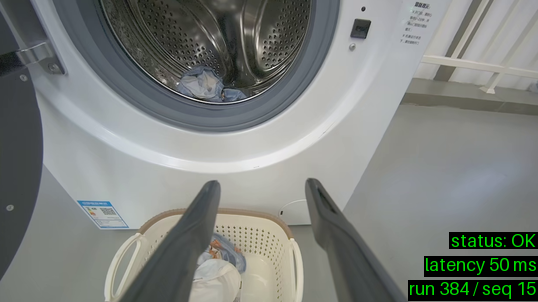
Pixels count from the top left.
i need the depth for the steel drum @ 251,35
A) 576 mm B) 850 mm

A

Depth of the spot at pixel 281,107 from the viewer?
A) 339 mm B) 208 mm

A

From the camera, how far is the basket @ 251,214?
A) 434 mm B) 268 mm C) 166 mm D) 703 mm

A

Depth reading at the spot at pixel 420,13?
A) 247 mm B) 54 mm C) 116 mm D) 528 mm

A

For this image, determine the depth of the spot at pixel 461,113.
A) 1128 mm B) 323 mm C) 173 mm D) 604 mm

A

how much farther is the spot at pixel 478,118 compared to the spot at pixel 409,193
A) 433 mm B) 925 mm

A

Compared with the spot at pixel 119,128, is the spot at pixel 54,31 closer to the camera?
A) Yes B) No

A

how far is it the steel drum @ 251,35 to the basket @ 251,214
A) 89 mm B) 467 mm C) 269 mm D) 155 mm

B

